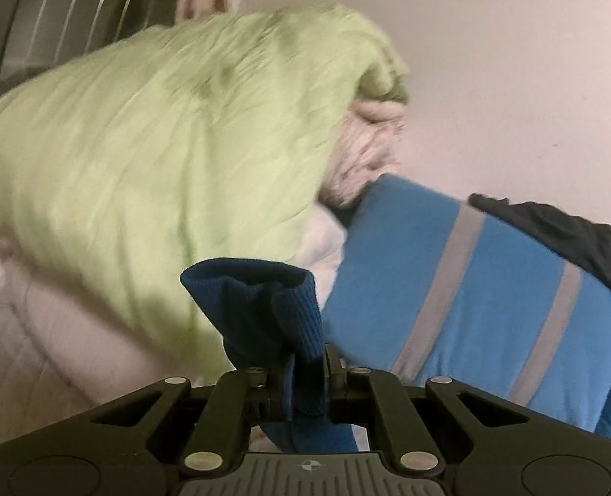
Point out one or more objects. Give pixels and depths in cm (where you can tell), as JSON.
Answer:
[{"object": "black garment", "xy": [598, 248], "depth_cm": 52.5}, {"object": "ribbed sleeve cuff", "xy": [260, 316]}, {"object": "light green blanket", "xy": [142, 150], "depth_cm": 27.5}]

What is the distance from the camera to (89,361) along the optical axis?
329 mm

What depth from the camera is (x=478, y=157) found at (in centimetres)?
83.9

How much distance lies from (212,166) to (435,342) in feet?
1.414

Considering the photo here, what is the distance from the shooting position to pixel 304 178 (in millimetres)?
343

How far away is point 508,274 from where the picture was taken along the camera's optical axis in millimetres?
520

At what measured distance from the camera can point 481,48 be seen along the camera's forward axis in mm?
782

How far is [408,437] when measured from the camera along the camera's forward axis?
64 mm

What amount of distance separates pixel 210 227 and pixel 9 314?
44.1cm

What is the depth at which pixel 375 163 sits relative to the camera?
0.650 meters

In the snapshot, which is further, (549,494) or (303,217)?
(303,217)

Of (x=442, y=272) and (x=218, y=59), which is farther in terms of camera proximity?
(x=442, y=272)

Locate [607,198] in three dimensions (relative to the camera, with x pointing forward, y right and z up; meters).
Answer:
(0.669, 0.755, 0.140)

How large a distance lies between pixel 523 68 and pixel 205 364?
0.975m

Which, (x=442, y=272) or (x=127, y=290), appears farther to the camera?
(x=442, y=272)

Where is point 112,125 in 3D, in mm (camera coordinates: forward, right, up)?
(275, -170, 111)

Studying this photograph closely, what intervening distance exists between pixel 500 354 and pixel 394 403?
0.530 metres

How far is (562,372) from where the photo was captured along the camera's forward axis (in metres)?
0.464
